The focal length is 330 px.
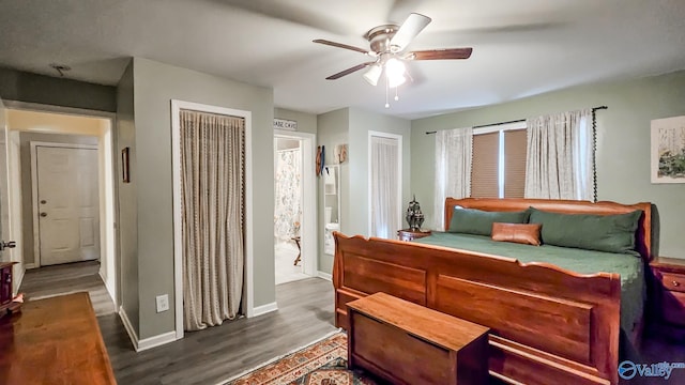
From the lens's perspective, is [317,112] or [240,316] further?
[317,112]

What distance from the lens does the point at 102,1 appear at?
6.01ft

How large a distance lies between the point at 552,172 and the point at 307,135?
3.17m

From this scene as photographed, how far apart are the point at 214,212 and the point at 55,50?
1727 millimetres

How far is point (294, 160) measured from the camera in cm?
667

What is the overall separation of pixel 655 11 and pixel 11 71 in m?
4.89

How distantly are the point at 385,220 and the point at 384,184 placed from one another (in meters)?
0.55

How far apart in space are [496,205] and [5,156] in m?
5.12

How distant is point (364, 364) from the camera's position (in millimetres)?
2299

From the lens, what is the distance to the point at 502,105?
4223 mm

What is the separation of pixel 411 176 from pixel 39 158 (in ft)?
20.1

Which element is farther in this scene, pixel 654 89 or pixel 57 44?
pixel 654 89

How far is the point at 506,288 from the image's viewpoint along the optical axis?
2.00 meters

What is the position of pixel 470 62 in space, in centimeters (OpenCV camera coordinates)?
(110, -111, 280)

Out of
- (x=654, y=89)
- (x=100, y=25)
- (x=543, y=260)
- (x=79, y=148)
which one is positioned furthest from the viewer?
(x=79, y=148)

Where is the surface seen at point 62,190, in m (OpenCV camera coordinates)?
(-4.81, -0.03, 5.62)

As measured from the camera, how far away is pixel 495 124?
429 cm

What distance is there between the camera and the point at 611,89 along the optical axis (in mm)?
3396

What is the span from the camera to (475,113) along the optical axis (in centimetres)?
449

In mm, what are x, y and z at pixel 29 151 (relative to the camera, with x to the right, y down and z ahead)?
(-5097, -671, 5324)

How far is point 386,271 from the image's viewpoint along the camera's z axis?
2648mm

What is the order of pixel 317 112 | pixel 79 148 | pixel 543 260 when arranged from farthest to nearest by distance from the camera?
pixel 79 148, pixel 317 112, pixel 543 260

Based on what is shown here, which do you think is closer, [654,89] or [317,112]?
[654,89]
